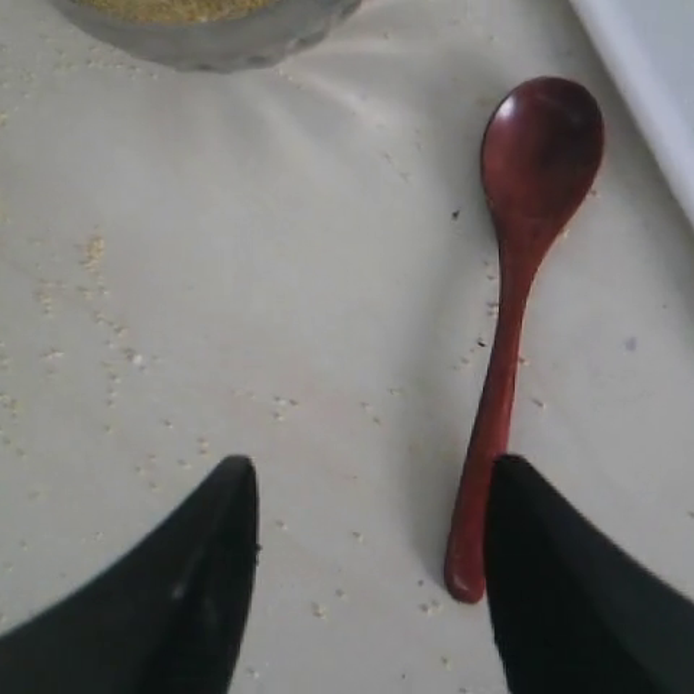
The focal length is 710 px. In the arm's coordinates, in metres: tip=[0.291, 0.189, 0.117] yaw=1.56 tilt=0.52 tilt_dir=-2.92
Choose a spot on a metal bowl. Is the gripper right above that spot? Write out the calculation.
Metal bowl: at (255, 39)
Spot straight below the gripper: (416, 466)
Gap right in the picture ~ -0.046 m
Gap up in the picture ~ 0.127 m
Picture right, in the arm's axes = (cos(yaw), sin(yaw)) = (cos(1.56), sin(1.56)) = (0.011, 1.000)
Picture up, in the arm's axes = (-sin(yaw), cos(yaw)) = (-1.000, 0.011)
Move = gap right * picture right + gap up * picture up = -0.046 * (0.011, 1.000) + 0.127 * (-1.000, 0.011) = (-0.128, -0.045) m
Target = tip + move = (0.291, 0.189) + (-0.128, -0.045) = (0.163, 0.144) m
Distance to move = sqrt((-0.128)**2 + (-0.045)**2) = 0.136 m
Lined up (within 0.02 m)? 0.136 >= 0.02, so no
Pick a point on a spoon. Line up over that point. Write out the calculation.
Spoon: at (544, 133)
Spot straight below the gripper: (416, 466)
Gap right in the picture ~ 0.044 m
Gap up in the picture ~ 0.115 m
Picture right, in the arm's axes = (cos(yaw), sin(yaw)) = (cos(1.56), sin(1.56)) = (0.011, 1.000)
Picture up, in the arm's axes = (-sin(yaw), cos(yaw)) = (-1.000, 0.011)
Move = gap right * picture right + gap up * picture up = 0.044 * (0.011, 1.000) + 0.115 * (-1.000, 0.011) = (-0.115, 0.045) m
Target = tip + move = (0.291, 0.189) + (-0.115, 0.045) = (0.176, 0.234) m
Distance to move = sqrt((-0.115)**2 + 0.045**2) = 0.123 m
Lined up to begin with (within 0.02 m)? 0.123 >= 0.02, so no
